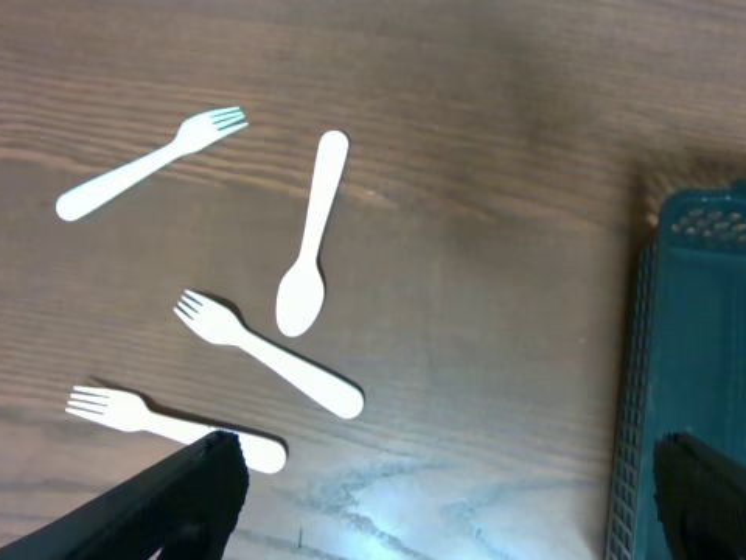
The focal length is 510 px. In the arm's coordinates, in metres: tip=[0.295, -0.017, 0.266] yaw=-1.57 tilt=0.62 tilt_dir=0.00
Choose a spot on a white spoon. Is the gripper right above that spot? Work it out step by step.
White spoon: pixel (302, 287)
Where the gripper would land: (437, 389)
Offset right in the image: about -0.103 m
Offset up in the image: about 0.073 m
Image right, in the arm's axes = (cos(yaw), sin(yaw)) = (cos(-1.57), sin(-1.57)) = (0.001, -1.000)
Image up, in the arm's axes = (-sin(yaw), cos(yaw)) = (1.000, 0.001)
Move = offset right * image right + offset up * image up = -0.103 * (0.001, -1.000) + 0.073 * (1.000, 0.001) = (0.073, 0.103) m
New position = tip + move = (0.295, -0.017) + (0.073, 0.103) = (0.368, 0.086) m
Distance to move = sqrt(0.073^2 + 0.103^2) = 0.126 m
Lined up (within 0.02 m)? 0.126 >= 0.02, so no
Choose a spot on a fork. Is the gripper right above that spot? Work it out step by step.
Fork: pixel (215, 123)
Where the gripper would land: (437, 389)
Offset right in the image: about -0.180 m
Offset up in the image: about 0.203 m
Image right, in the arm's axes = (cos(yaw), sin(yaw)) = (cos(-1.57), sin(-1.57)) = (0.001, -1.000)
Image up, in the arm's axes = (-sin(yaw), cos(yaw)) = (1.000, 0.001)
Move = offset right * image right + offset up * image up = -0.180 * (0.001, -1.000) + 0.203 * (1.000, 0.001) = (0.203, 0.180) m
New position = tip + move = (0.295, -0.017) + (0.203, 0.180) = (0.498, 0.163) m
Distance to move = sqrt(0.203^2 + 0.180^2) = 0.271 m
Lined up (within 0.02 m)? 0.271 >= 0.02, so no
